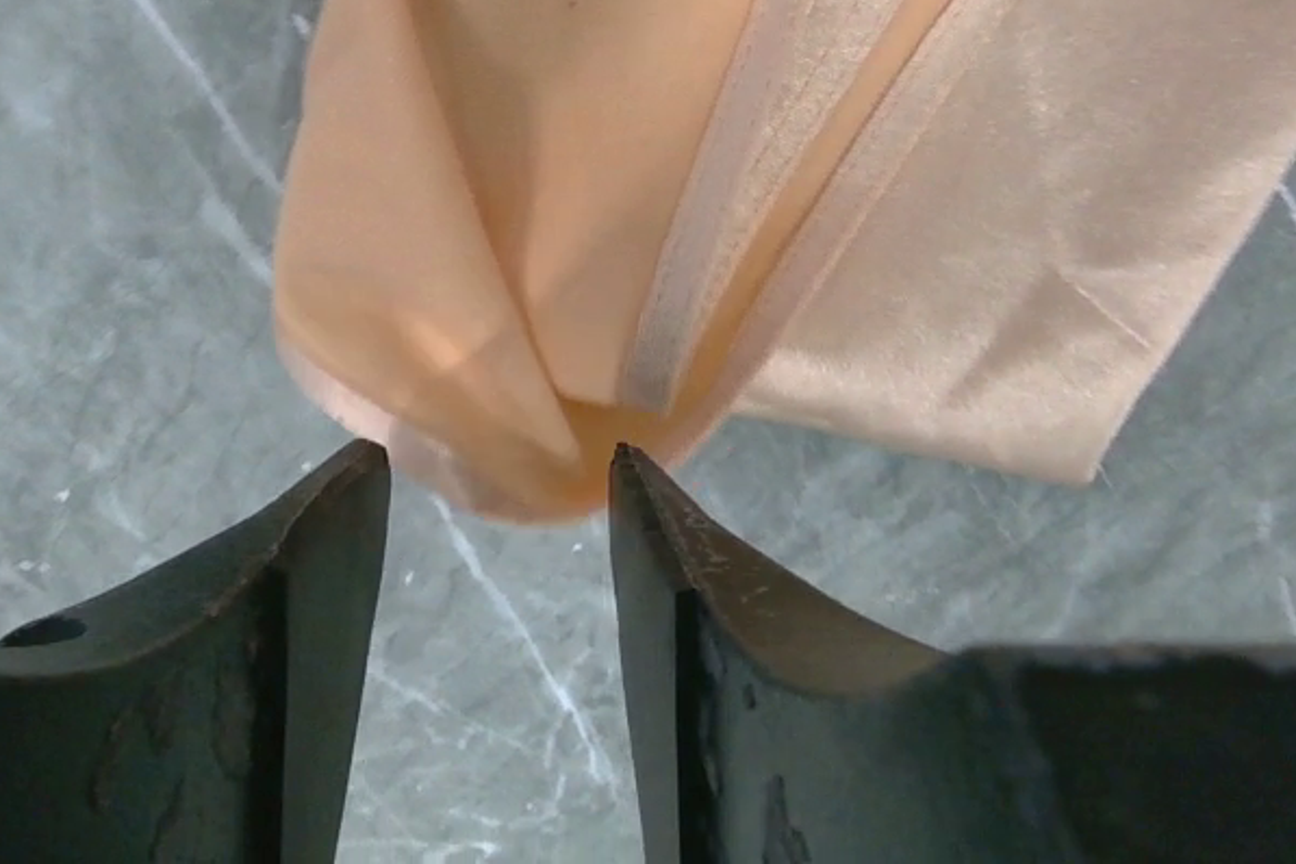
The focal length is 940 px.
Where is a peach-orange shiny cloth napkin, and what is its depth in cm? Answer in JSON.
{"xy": [815, 109], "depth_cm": 15.1}
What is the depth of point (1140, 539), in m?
0.202
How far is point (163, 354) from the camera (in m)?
0.194
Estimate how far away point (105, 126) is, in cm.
17.1
